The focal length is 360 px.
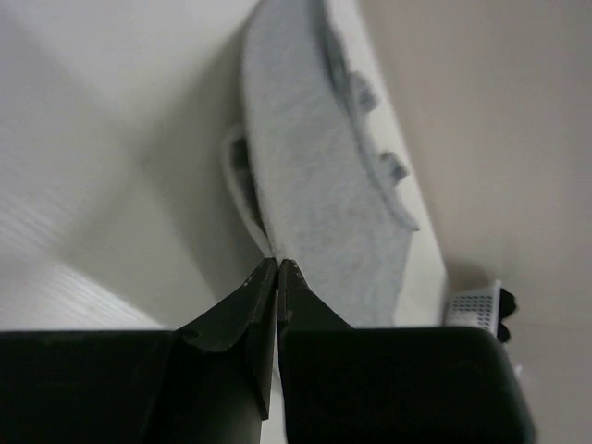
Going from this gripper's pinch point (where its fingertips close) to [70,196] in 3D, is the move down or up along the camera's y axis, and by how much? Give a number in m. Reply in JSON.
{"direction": "up", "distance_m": 0.032}

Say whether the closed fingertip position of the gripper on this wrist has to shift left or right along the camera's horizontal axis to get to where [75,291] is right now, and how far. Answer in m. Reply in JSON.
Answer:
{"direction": "left", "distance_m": 0.102}

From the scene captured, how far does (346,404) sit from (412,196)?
628 millimetres

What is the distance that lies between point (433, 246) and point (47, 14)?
709mm

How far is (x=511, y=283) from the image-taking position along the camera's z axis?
813mm

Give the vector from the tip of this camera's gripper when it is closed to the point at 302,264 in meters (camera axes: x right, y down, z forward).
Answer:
(0.017, 0.018, 0.185)

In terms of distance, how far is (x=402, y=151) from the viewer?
0.581 meters

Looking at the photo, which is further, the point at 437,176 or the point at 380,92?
the point at 437,176

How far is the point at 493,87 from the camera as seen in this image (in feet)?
1.609

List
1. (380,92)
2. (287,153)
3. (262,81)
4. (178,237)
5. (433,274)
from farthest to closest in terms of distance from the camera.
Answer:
1. (433,274)
2. (380,92)
3. (287,153)
4. (262,81)
5. (178,237)

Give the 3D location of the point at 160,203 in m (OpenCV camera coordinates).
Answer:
(-0.078, -0.014, 0.218)

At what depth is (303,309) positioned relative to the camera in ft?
0.294

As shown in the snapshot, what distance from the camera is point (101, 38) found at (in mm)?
188

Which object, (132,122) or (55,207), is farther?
(132,122)

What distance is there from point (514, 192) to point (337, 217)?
1.324 feet

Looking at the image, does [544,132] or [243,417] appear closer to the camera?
[243,417]

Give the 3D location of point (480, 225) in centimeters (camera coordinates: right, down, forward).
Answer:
(37.9, -0.4, 70.9)

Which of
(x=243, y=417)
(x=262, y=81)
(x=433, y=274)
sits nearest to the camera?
(x=243, y=417)

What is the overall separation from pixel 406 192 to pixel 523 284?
425mm

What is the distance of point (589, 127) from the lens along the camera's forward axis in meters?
0.479

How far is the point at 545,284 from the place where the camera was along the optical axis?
0.764 metres

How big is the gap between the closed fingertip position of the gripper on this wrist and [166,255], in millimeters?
101

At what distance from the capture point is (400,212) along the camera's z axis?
0.551 m

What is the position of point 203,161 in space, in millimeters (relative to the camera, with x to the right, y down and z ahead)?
(-59, -45, 245)

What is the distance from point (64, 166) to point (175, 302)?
3.96 inches

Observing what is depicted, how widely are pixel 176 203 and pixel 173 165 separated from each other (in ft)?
0.078

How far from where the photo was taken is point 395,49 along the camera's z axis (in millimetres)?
505
